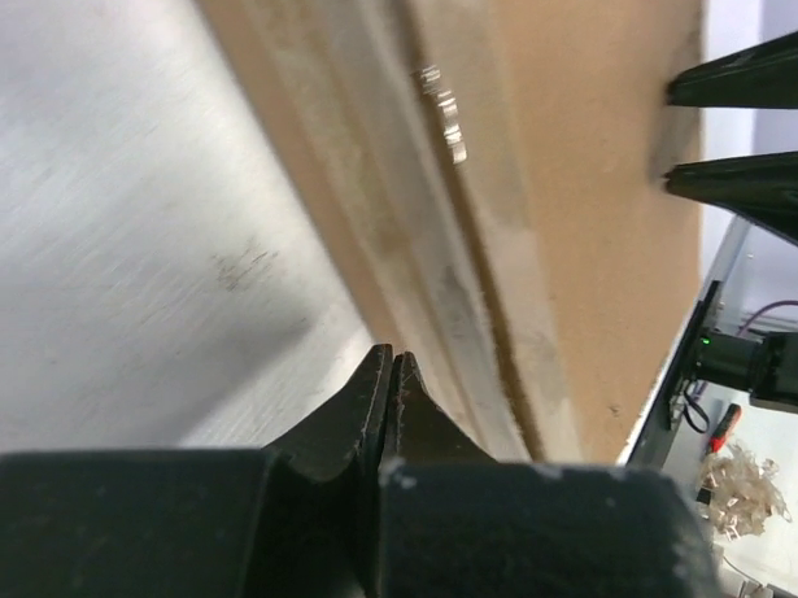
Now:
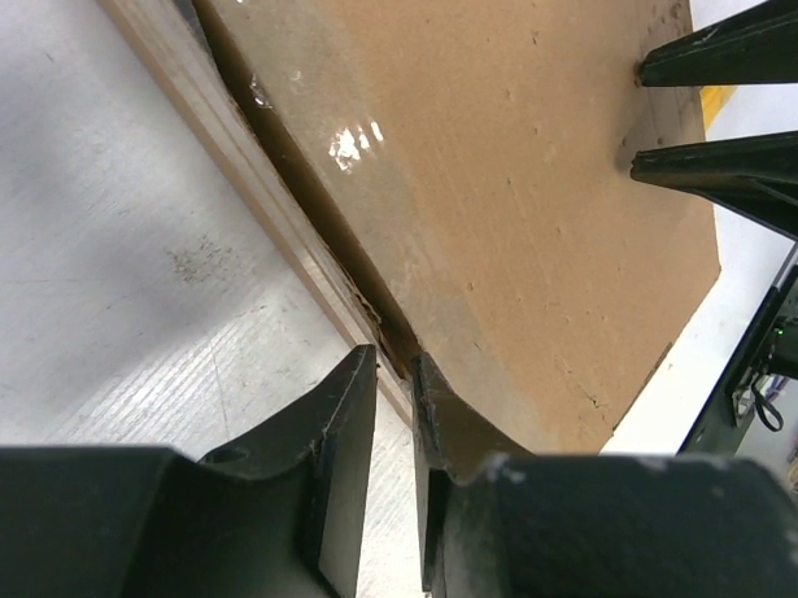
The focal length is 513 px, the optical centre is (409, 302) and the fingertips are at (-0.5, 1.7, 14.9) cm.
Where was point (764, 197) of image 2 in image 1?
[788, 212]
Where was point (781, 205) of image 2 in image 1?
out of view
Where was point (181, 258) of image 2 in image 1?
[225, 263]
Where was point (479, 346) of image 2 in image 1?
[549, 358]
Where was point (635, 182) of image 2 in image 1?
[665, 194]
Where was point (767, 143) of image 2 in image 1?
out of view
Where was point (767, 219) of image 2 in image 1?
[787, 233]
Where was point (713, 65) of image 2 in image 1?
[743, 87]
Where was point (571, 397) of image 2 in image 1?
[603, 407]
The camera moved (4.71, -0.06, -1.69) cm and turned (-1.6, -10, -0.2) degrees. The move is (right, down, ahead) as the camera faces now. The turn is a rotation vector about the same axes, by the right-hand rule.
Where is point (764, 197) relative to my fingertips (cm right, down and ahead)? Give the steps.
Match in image 1: (788, 212)
Lens distortion: small
Corrected for the turn = (788, 212) rotated by (1.6, 10, 0.2) degrees = (952, 182)
Disparity in x = 952 - 764 = 188 px
Pixels from centre = 952 - 409 = 543 px
Depth = (focal length · move right - pixels from centre · move ahead) / disparity = (513 · 4.71 - 543 · (-1.69)) / 188 = (2416.23 - (-917.67)) / 188 = 3333.9 / 188 = 17.7 cm
Right of the camera ≈ 12.4 cm
Down from the camera ≈ -3.7 cm
From the fingertips = (right, down, depth) - fingertips = (12.4, -3.7, 17.7) - (-0.5, 1.7, 14.9) = (12.9, -5.4, 2.8) cm
Between the fingers? no
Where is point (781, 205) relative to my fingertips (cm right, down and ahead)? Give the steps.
Match in image 1: out of view, so can't triangulate
Depth ≈ 18.5 cm
Right of the camera ≈ 13.6 cm
Down from the camera ≈ -3.6 cm
From the fingertips = (right, down, depth) - fingertips = (13.6, -3.6, 18.5) - (-0.5, 1.7, 14.9) = (14.1, -5.3, 3.6) cm
Between the fingers? no
